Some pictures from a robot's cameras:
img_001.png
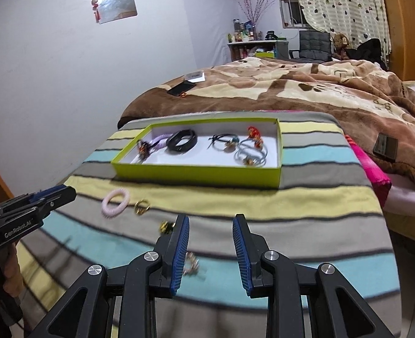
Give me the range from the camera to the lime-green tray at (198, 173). 10.1 inches.
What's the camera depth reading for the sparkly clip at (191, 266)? 6.7 inches.
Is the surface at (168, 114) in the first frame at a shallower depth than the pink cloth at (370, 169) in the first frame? No.
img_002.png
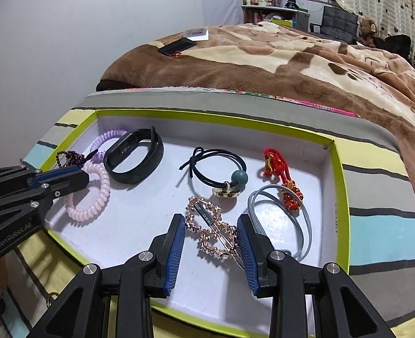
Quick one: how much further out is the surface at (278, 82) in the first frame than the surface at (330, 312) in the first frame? 30.1 inches.
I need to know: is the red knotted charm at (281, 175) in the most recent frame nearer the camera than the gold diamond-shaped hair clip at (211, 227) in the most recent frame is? No.
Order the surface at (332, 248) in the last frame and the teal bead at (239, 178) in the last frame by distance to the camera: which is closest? The surface at (332, 248) in the last frame.
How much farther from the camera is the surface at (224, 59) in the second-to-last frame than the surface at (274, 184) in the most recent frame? 84.1 inches.
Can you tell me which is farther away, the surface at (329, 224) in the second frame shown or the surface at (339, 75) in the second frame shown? The surface at (339, 75) in the second frame shown.
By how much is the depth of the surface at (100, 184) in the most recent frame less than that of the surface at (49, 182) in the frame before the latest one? 39.5 inches.
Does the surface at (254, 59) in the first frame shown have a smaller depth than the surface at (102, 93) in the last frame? No.
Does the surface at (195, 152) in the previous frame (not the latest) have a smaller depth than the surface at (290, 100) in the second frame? No.
